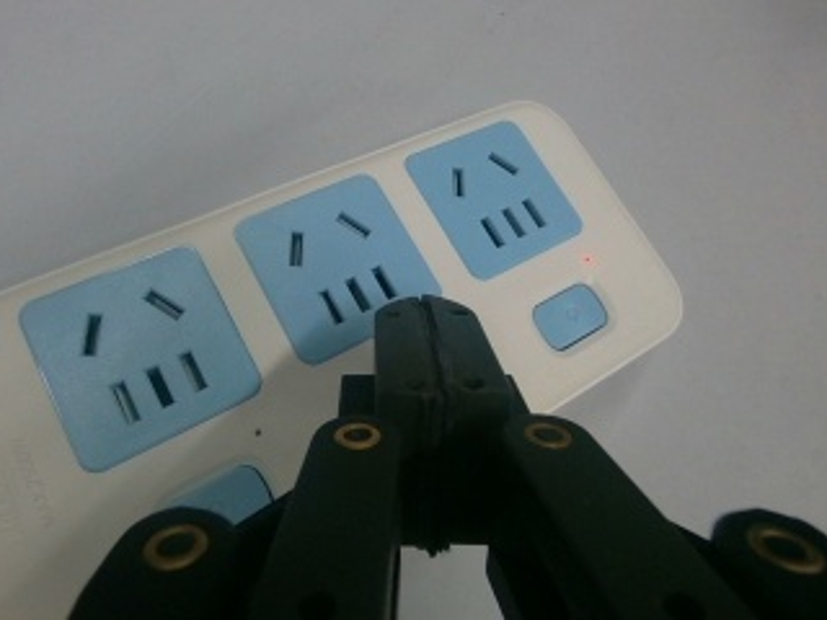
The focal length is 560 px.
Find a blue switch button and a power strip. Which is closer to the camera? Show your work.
Blue switch button: pixel (569, 316), depth: about 12.6 cm
Power strip: pixel (120, 393), depth: about 10.1 cm
Depths: 10.1 < 12.6
Answer: power strip
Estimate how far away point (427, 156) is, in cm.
13.2
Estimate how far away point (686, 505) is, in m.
0.150
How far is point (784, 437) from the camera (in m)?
0.163
